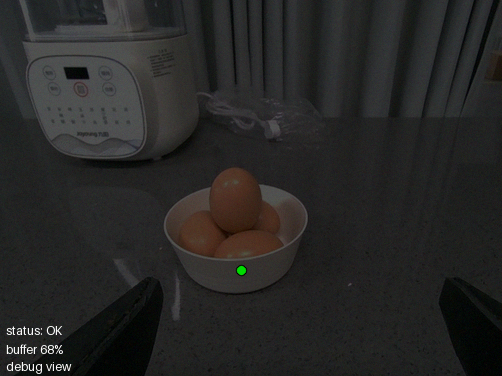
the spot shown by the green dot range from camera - 247 millimetres
